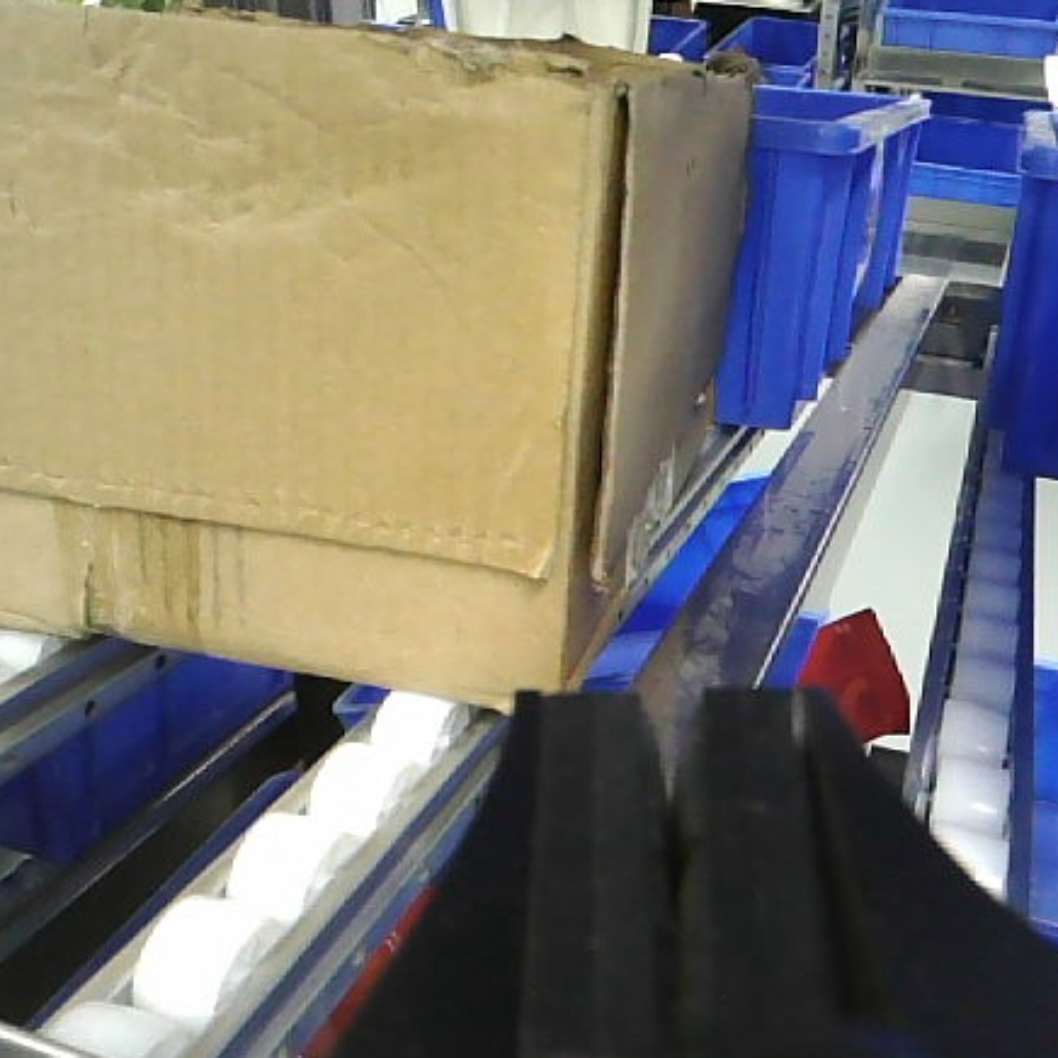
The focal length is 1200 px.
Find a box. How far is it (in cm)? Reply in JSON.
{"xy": [302, 319], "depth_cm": 35.8}
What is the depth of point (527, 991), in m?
0.076
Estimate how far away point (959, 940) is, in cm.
7.9
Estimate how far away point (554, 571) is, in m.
0.374
